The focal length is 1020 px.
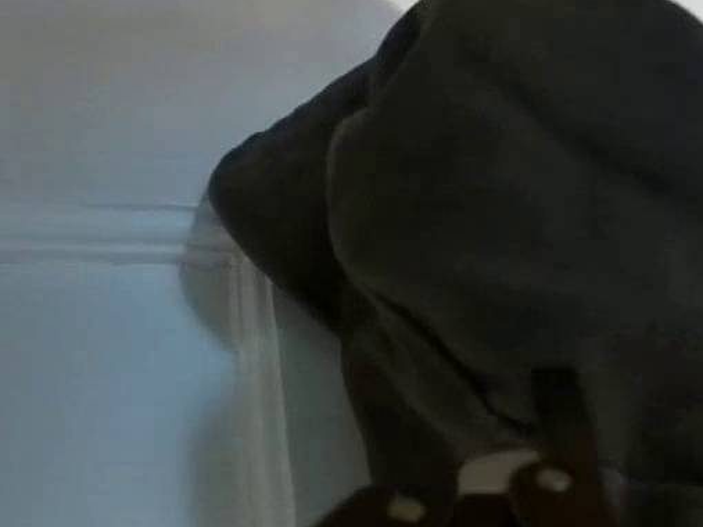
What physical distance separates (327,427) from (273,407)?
0.062 feet

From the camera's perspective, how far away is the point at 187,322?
0.34 m

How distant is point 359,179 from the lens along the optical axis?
229mm

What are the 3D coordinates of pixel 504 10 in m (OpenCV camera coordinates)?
(0.034, -0.056, 0.227)

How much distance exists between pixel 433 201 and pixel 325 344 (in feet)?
0.36

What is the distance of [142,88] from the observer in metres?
0.42

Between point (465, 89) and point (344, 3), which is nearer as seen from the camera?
point (465, 89)

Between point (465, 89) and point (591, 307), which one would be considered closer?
point (591, 307)

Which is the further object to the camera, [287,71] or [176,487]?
[287,71]

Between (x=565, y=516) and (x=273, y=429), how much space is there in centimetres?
18.3

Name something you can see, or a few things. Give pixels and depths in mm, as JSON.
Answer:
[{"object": "floppy hat", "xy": [591, 192], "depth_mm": 203}]

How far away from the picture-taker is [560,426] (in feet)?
0.47

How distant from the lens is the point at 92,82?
1.394 ft

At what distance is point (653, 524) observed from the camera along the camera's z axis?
0.18m

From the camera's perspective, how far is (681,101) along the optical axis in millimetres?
210

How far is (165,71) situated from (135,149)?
0.07 m

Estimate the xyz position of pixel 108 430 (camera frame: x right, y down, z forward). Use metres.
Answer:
(-0.068, 0.048, 0.297)

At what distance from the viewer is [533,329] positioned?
194 millimetres
